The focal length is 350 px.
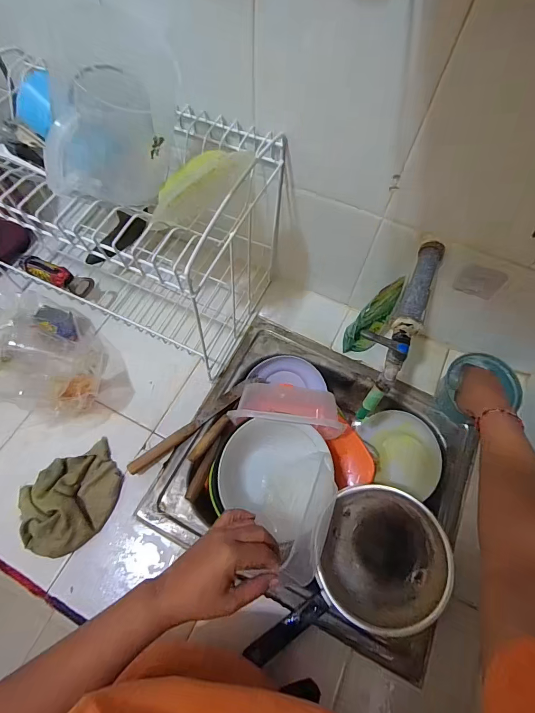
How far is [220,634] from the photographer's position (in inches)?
18.67

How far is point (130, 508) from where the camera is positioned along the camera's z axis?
1.742 ft

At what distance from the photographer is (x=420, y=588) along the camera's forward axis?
499 mm

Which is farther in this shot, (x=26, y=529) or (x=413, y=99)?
(x=26, y=529)

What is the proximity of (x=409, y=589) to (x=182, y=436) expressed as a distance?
40.7cm

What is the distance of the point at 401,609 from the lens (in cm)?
49.5

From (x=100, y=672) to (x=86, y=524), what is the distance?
232 millimetres

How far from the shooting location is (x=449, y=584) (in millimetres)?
443

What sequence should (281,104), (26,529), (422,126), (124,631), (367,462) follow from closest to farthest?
(124,631)
(422,126)
(281,104)
(26,529)
(367,462)

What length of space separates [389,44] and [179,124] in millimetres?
281

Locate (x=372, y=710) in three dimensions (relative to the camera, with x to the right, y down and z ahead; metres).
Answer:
(0.132, 0.448, 0.442)

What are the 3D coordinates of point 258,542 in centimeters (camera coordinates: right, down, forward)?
(-1.0, 20.7, 38.9)

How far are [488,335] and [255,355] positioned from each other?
0.416 m

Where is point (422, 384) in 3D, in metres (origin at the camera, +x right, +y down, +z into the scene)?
(0.282, 0.051, 0.637)

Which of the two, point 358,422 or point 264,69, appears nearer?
point 264,69

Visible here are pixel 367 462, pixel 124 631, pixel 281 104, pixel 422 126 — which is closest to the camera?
pixel 124 631

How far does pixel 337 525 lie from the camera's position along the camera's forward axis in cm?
55.9

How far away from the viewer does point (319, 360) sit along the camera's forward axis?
0.659 m

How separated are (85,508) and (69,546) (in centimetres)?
5.1

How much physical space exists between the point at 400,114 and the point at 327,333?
1.198 ft

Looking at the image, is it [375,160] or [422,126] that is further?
[375,160]

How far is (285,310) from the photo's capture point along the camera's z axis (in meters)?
0.702

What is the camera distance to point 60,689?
0.952ft
